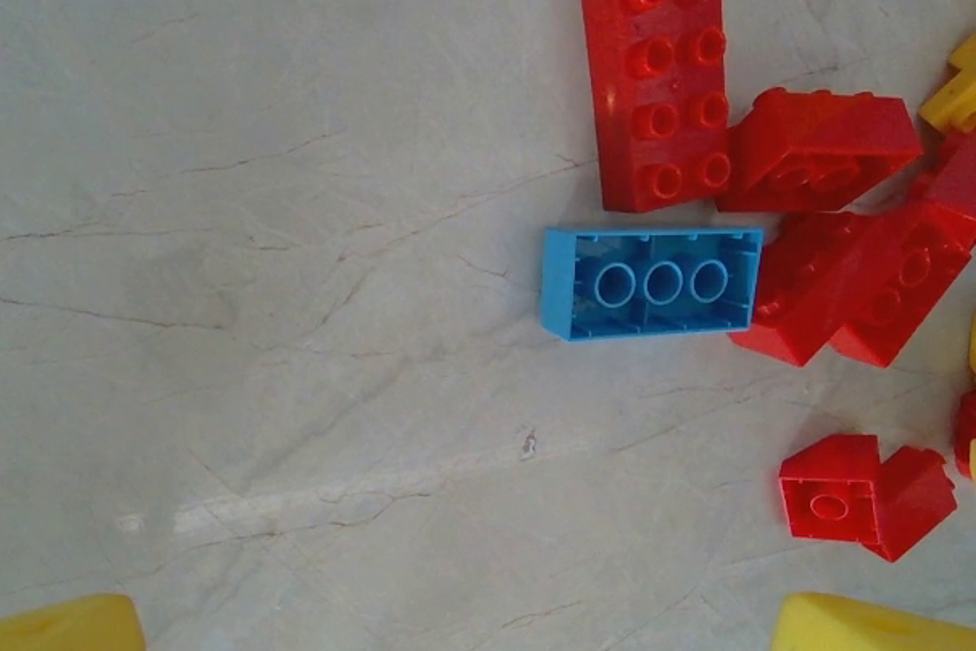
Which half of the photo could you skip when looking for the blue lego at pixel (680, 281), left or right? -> left
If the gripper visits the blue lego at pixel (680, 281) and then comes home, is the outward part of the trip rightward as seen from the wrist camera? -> yes
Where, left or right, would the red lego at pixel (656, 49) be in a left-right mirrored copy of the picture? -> left
